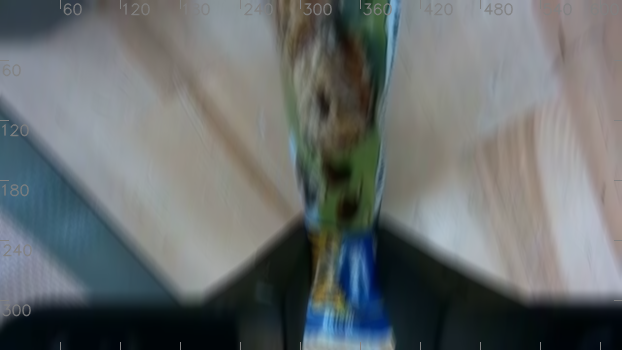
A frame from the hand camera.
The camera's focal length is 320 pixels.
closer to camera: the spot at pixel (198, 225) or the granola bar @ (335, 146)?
Of the two, the spot at pixel (198, 225) and the granola bar @ (335, 146), the one nearest the camera is the granola bar @ (335, 146).
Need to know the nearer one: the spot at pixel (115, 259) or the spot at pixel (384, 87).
Of the spot at pixel (115, 259) and the spot at pixel (384, 87), the camera is closer to the spot at pixel (384, 87).
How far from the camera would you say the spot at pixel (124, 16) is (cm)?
The distance from the camera to the spot at pixel (124, 16) comes out to 8.7 cm.
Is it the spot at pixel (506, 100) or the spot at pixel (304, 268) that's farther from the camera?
Of the pair the spot at pixel (506, 100) and the spot at pixel (304, 268), the one farther out is the spot at pixel (506, 100).
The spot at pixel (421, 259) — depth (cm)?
The spot at pixel (421, 259) appears at a camera distance of 7.5 cm.
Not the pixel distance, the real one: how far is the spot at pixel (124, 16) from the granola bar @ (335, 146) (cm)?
Measured point to point, the spot at pixel (124, 16) and the granola bar @ (335, 146) are 6.9 cm apart.
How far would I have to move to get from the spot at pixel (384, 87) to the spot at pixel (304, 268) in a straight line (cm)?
Measured point to point, the spot at pixel (384, 87) and the spot at pixel (304, 268) are 5.1 cm apart.
